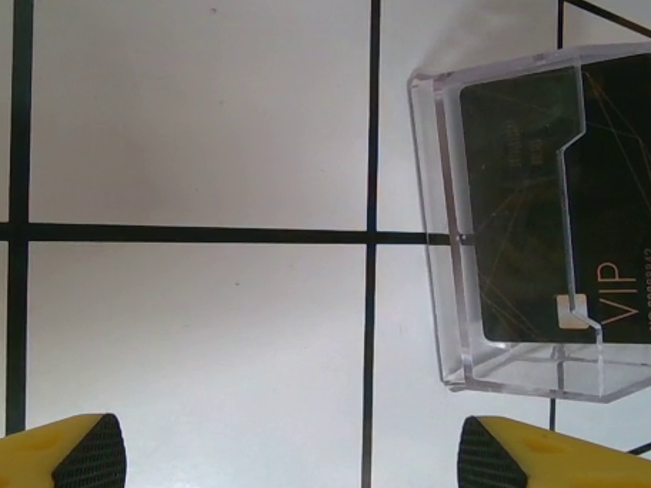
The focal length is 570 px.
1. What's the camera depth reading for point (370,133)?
174mm
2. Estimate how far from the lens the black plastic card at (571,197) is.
173mm
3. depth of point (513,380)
201mm
